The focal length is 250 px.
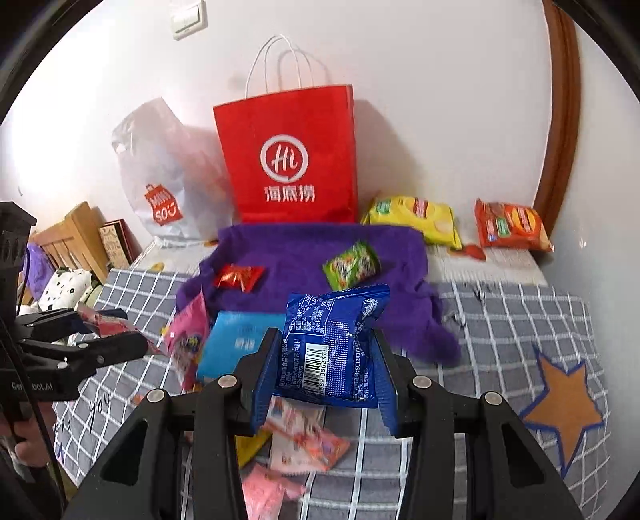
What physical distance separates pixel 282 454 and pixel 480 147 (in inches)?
23.72

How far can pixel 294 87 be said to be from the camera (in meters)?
0.372

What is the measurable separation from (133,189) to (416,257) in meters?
0.569

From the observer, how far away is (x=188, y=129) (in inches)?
17.14

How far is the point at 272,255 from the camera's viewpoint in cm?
42.5

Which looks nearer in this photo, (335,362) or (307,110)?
(335,362)

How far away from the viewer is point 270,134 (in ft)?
1.143

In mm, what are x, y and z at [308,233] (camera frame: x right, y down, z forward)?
(-29, -69, 435)

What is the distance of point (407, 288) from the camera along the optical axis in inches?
12.68

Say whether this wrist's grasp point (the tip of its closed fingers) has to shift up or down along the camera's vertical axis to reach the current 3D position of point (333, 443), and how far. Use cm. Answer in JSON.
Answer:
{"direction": "down", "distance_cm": 11.4}

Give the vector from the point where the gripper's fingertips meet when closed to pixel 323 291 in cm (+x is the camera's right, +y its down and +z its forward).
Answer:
(-0.2, -1.0, 21.9)

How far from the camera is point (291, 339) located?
4.34 inches

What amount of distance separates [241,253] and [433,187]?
41.5cm

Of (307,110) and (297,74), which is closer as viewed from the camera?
(307,110)

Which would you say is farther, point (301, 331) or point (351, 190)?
point (351, 190)

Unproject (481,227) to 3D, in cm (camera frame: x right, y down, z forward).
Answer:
(31.8, -9.2, 42.3)

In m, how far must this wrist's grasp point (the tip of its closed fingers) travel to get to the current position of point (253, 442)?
0.160

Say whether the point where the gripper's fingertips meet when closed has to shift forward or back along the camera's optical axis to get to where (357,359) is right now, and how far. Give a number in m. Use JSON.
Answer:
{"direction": "back", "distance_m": 0.029}

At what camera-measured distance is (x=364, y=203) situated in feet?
1.702

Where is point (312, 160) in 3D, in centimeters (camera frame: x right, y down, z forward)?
(-1.9, -18.0, 36.9)

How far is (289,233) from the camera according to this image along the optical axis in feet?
1.445

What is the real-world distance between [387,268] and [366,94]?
0.328 m

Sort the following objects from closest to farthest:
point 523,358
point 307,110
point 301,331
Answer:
point 301,331 < point 523,358 < point 307,110

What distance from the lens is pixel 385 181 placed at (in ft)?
1.586

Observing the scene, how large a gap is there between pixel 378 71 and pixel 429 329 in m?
0.439

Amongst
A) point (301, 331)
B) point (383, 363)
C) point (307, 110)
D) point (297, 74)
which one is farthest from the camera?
point (297, 74)

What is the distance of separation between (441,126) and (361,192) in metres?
0.226
